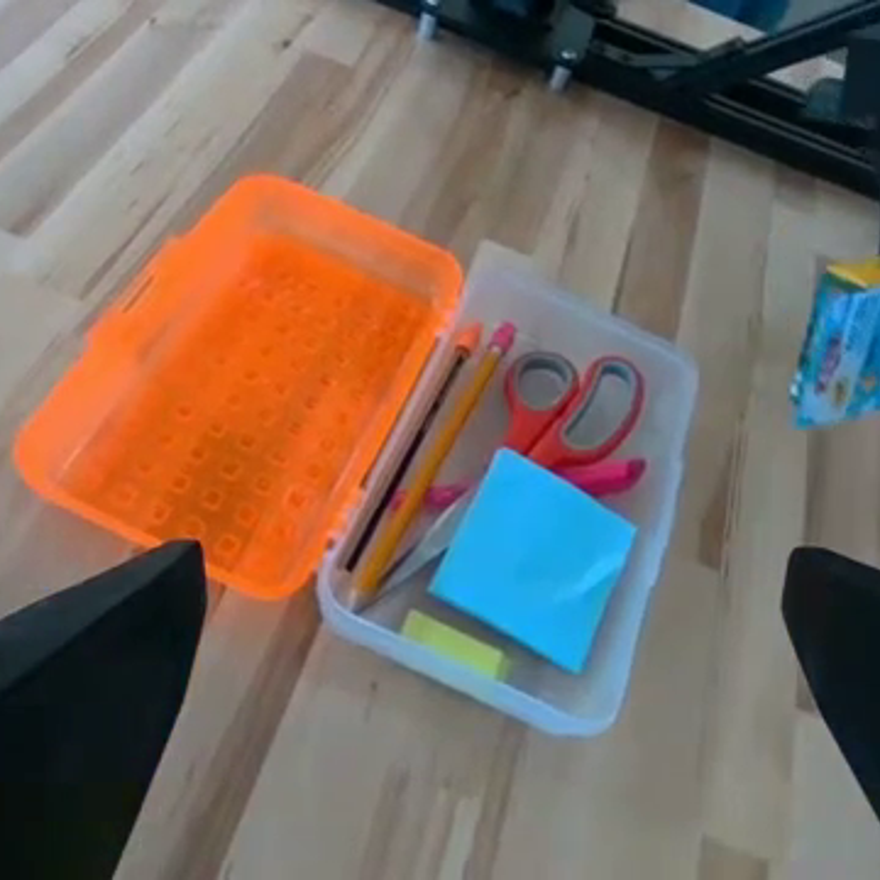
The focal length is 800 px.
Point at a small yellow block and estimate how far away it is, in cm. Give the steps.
Position in the image: (453, 641)
Endpoints: (407, 621), (506, 669)
Apparent span = sqrt((506 - 407)^2 + (669 - 621)^2) = 110 px
Actual span ≈ 4.8 cm
Distance from the camera = focal length * actual span / apparent span = 800 * 4.8 / 110 = 34.9 cm
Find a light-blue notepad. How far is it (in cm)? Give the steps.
Position in the image: (556, 551)
Endpoints: (463, 520), (609, 598)
Apparent span = sqrt((609 - 463)^2 + (598 - 520)^2) = 166 px
Actual span ≈ 7.6 cm
Distance from the camera = focal length * actual span / apparent span = 800 * 7.6 / 166 = 36.6 cm
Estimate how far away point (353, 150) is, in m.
0.514
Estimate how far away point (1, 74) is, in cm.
48.0
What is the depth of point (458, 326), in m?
0.431
